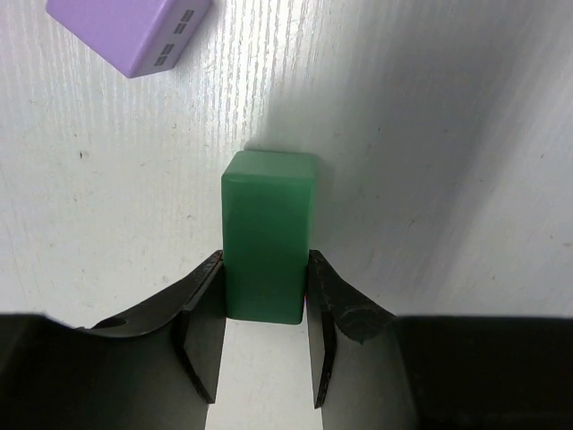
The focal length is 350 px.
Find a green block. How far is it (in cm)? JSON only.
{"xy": [267, 187], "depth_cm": 11.1}
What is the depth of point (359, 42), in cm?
11.8
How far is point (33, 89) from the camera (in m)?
0.141
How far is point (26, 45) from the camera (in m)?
0.134
